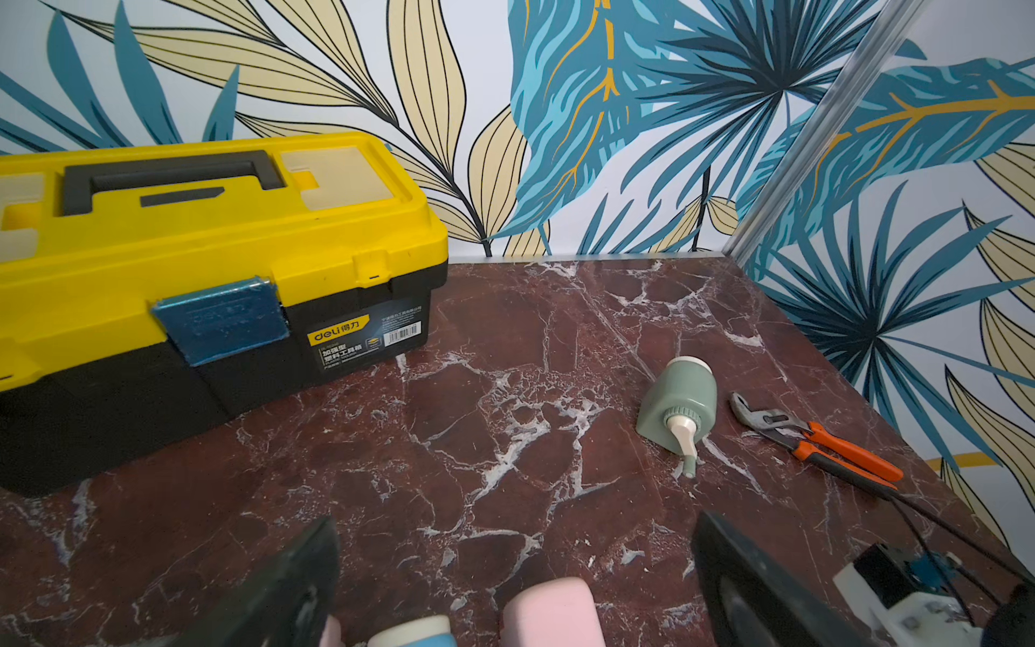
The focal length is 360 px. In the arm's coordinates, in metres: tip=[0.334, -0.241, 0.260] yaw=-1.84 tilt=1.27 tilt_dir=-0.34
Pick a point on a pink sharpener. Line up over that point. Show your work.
Pink sharpener: pixel (551, 609)
Where the gripper would land: (448, 631)
Gap right in the picture ≈ 0.062 m
Gap up in the picture ≈ 0.011 m
Picture right, in the arm's axes = (cos(yaw), sin(yaw)) = (cos(-1.84), sin(-1.84)) = (-0.266, -0.964)
Picture up, in the arm's axes = (-sin(yaw), cos(yaw)) = (0.964, -0.266)
Move = gap right · picture right + gap up · picture up = 0.062 · (-0.266, -0.964) + 0.011 · (0.964, -0.266) = (-0.006, -0.063) m
Goal = tip + move = (0.334, -0.241) + (-0.006, -0.063) = (0.328, -0.304) m
Distance to move = √((-0.006)² + (-0.063)²) = 0.063 m
Lined up before moving (within 0.02 m)? 0.063 ≥ 0.02, so no
